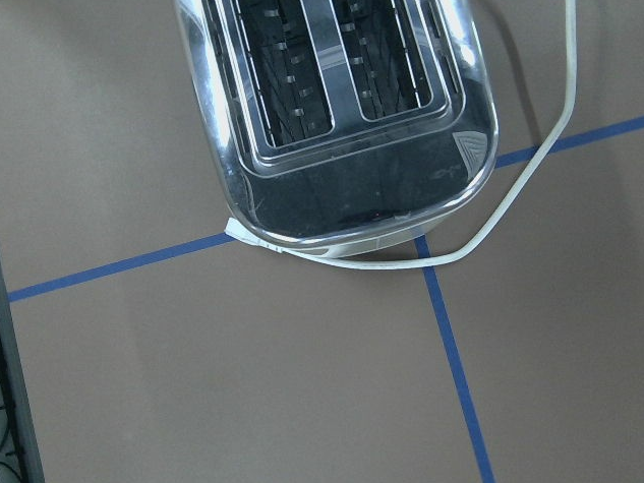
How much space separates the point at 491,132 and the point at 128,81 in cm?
35.5

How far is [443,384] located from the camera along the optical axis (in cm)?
39.8

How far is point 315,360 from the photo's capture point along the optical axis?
0.410 metres

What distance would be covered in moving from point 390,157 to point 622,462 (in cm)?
34.1

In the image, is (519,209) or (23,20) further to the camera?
(23,20)

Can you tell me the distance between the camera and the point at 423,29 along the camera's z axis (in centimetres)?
23.8

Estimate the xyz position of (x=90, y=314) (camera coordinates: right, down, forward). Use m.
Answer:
(-0.214, 0.068, 0.435)

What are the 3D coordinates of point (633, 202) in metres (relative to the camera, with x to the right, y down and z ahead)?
(0.260, -0.032, 0.393)

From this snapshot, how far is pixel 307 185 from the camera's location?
233 millimetres

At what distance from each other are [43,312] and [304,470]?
281mm

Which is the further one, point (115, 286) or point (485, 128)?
point (115, 286)

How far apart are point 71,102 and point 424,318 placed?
386 mm

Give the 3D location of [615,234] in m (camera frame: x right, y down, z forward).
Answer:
(0.244, -0.006, 0.393)

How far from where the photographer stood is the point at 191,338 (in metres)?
0.423

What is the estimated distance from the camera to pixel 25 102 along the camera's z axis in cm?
45.6

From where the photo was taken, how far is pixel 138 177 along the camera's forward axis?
0.437 metres

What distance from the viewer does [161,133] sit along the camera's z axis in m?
0.438

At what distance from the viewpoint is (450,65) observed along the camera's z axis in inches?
9.24

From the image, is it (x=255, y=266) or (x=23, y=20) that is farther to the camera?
(x=23, y=20)

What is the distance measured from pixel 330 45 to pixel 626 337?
1.105ft

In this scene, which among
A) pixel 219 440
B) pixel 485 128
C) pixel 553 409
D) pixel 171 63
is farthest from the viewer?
pixel 171 63

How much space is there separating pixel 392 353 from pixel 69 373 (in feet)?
0.969

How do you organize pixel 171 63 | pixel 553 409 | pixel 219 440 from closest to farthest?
1. pixel 553 409
2. pixel 219 440
3. pixel 171 63
